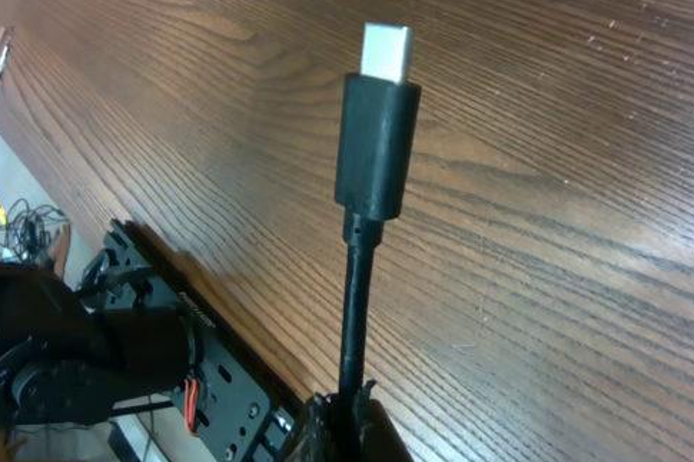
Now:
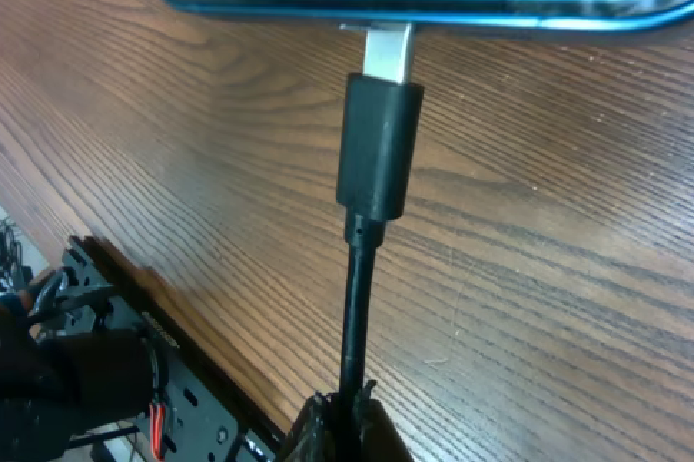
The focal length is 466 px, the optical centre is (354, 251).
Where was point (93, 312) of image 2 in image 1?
[133, 290]
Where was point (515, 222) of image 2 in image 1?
[546, 214]
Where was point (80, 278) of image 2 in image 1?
[121, 259]
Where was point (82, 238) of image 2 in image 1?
[123, 222]
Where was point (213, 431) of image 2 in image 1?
[246, 406]
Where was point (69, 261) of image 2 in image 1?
[110, 243]
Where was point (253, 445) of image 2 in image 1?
[283, 422]
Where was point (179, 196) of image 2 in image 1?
[218, 184]
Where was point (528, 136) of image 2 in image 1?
[561, 132]
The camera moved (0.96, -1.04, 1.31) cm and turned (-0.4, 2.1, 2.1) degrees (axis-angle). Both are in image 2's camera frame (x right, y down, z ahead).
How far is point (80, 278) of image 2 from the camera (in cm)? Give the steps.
Match in image 1: (121, 259)
Lens distortion: small
Without the rotation = (121, 259) rotated by (0.4, -2.1, -2.1) degrees = (100, 265)
Shift in x = 100 - 80 = 20 px
Pixels from centre = 100 - 354 = -254 px
Depth = (focal length * move right - pixels from centre * move ahead) / shift = (466 * 0.96 - (-254) * 1.31) / 20 = (447.36 - (-332.74)) / 20 = 780.1 / 20 = 39.0 cm
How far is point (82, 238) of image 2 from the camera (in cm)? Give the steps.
Match in image 1: (123, 222)
Lens distortion: small
Without the rotation = (123, 222) rotated by (0.4, -2.1, -2.1) degrees = (100, 227)
Shift in x = 100 - 82 = 18 px
Pixels from centre = 100 - 354 = -254 px
Depth = (focal length * move right - pixels from centre * move ahead) / shift = (466 * 0.96 - (-254) * 1.31) / 18 = (447.36 - (-332.74)) / 18 = 780.1 / 18 = 43.3 cm
